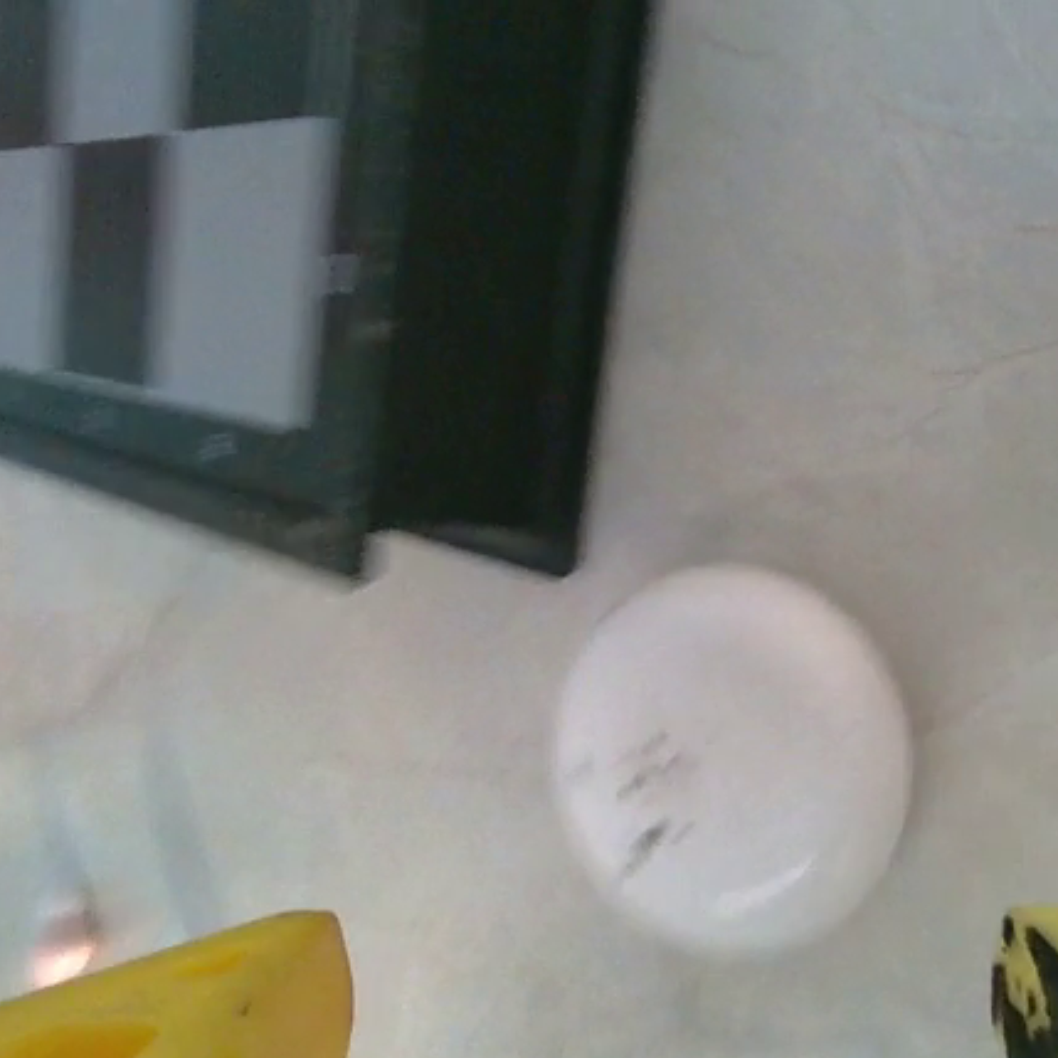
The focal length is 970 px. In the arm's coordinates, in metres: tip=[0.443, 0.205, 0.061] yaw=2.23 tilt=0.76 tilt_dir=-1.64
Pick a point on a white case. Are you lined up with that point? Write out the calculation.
White case: pixel (733, 758)
Where the gripper would land, going straight down: (795, 896)
Offset right in the picture ≈ -0.006 m
Offset up in the picture ≈ 0.016 m
Picture right, in the arm's axes = (cos(yaw), sin(yaw)) = (cos(2.23), sin(2.23)) = (-0.612, 0.790)
Picture up, in the arm's axes = (-sin(yaw), cos(yaw)) = (-0.790, -0.612)
Move = offset right * picture right + offset up * picture up = -0.006 * (-0.612, 0.790) + 0.016 * (-0.790, -0.612) = (-0.009, -0.015) m
Target = tip + move = (0.443, 0.205) + (-0.009, -0.015) = (0.434, 0.190) m
Distance to move = sqrt((-0.009)^2 + (-0.015)^2) = 0.017 m
Lined up (within 0.02 m)? 0.017 < 0.02, so yes
